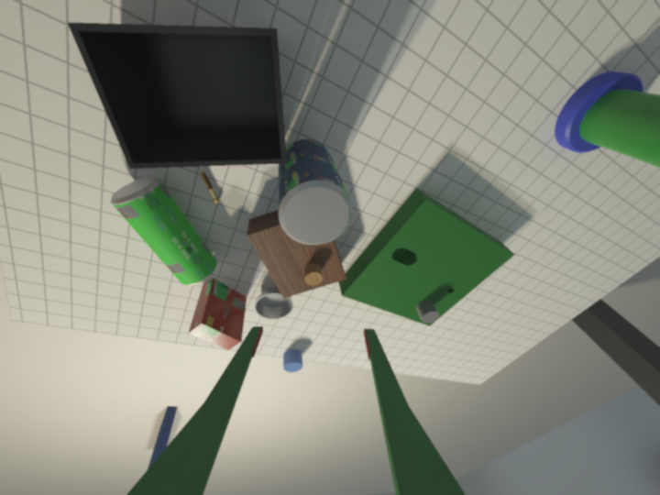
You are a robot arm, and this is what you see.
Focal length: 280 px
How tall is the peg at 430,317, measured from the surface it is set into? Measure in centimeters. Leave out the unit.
2.5
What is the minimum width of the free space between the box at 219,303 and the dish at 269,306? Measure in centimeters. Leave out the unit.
1.2
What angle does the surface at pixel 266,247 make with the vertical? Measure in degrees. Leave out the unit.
90
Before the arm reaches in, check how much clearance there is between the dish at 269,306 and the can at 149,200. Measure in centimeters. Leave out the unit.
8.5
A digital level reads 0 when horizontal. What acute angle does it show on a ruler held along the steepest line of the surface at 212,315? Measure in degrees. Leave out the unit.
90
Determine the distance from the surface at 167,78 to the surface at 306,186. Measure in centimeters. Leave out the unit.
17.9
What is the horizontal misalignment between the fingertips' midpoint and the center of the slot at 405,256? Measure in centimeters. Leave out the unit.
18.2
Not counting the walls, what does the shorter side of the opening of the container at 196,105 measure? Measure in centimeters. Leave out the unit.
8.9
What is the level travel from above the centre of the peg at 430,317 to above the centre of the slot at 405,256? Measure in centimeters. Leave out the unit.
13.1
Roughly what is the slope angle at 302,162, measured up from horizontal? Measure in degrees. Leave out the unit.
90
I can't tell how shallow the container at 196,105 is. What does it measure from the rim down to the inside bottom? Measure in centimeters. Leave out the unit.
7.4
